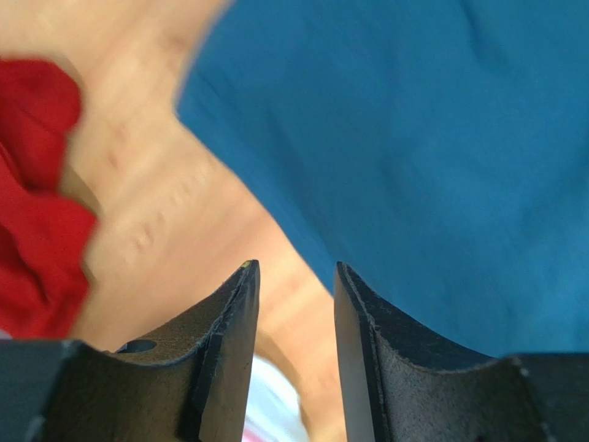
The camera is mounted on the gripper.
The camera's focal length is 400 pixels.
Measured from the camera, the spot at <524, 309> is 310 mm away.
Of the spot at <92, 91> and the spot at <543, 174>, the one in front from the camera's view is the spot at <543, 174>.
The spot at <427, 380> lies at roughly 41 mm from the camera.
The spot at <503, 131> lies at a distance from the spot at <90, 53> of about 338 mm.
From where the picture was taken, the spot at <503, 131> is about 294 mm away.
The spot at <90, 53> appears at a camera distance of 336 mm.
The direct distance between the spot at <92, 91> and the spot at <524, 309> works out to 399 mm.
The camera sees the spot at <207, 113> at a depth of 328 mm.
